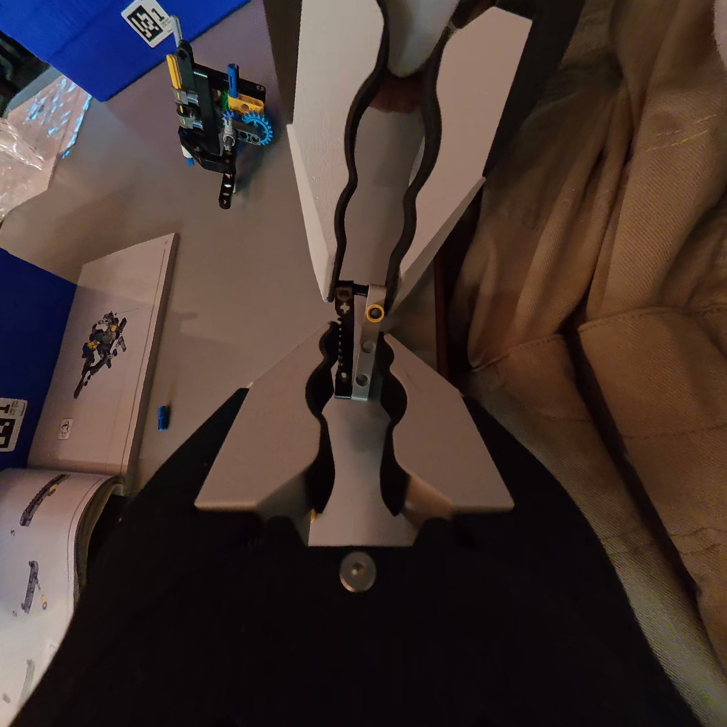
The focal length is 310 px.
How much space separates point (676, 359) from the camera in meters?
0.100

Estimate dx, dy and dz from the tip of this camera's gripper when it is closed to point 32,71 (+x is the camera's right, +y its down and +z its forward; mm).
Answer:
(-3143, -2755, 2742)

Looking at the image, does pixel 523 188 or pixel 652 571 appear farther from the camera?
pixel 523 188

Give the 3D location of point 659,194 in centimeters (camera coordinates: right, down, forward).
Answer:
(11.0, -6.3, 11.3)

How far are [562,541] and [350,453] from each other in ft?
0.336

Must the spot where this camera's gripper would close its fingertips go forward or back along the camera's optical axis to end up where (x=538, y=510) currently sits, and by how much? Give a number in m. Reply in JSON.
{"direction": "back", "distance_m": 0.089}

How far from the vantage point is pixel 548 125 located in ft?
0.528

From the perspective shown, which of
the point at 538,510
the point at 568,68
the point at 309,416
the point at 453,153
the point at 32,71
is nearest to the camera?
the point at 538,510

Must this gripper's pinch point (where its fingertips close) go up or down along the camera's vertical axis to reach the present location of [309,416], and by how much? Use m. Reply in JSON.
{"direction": "down", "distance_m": 0.029}

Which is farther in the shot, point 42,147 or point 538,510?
point 42,147

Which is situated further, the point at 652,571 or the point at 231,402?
the point at 652,571

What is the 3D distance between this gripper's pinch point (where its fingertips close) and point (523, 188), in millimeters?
113

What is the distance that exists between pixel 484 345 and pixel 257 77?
0.299m

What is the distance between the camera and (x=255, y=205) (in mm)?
221

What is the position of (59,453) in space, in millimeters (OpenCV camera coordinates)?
(-233, 69, 234)

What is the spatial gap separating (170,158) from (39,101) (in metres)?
0.444

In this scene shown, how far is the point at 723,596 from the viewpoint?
95mm

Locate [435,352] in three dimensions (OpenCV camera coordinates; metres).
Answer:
(0.034, -0.005, 0.146)

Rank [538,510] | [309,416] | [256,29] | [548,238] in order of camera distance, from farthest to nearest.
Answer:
[256,29] → [548,238] → [309,416] → [538,510]

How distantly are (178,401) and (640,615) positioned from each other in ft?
0.835

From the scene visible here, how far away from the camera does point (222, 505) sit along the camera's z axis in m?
0.064

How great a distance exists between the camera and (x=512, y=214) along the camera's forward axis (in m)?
0.158

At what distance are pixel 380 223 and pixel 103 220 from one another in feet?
1.003

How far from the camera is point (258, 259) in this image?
0.681 ft

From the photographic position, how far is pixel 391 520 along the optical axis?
13.5cm

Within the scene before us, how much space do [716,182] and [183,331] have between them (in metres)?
0.280

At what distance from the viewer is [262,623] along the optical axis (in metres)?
0.045
